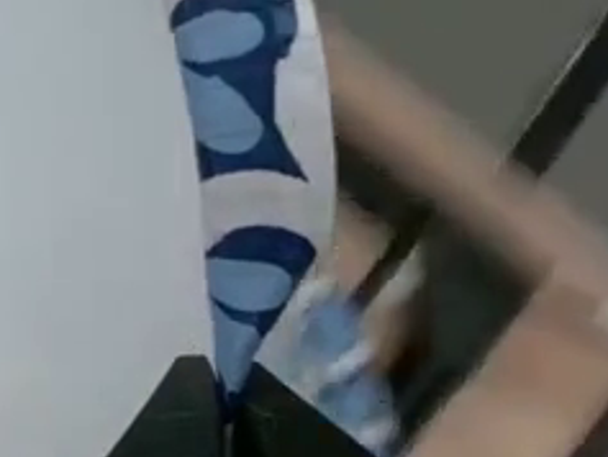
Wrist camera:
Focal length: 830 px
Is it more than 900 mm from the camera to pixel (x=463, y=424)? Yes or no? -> no
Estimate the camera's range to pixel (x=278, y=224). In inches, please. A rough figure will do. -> 4 in
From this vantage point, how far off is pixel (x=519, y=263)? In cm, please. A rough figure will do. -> 39 cm
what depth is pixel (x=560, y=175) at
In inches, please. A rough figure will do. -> 16 in
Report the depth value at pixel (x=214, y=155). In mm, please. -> 101 mm
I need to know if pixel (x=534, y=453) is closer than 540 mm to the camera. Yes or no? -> yes
